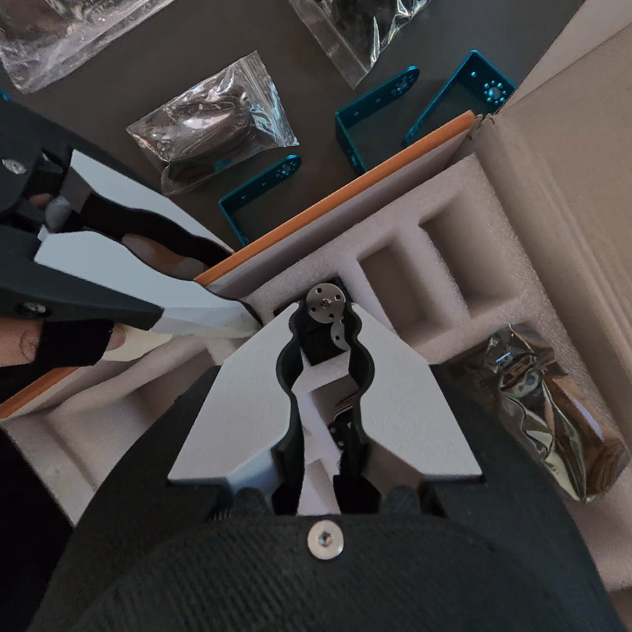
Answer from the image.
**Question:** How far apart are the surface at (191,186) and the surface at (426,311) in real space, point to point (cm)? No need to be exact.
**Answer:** 19cm

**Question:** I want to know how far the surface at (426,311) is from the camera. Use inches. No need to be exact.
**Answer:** It's 7in away.

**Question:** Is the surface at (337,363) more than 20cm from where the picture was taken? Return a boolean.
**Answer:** false

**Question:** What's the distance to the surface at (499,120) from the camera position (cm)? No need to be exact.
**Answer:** Maybe 14cm.

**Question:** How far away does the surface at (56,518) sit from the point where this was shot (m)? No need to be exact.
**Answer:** I'd say 0.24m.

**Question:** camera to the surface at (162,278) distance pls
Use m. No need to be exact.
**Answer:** Close to 0.13m.

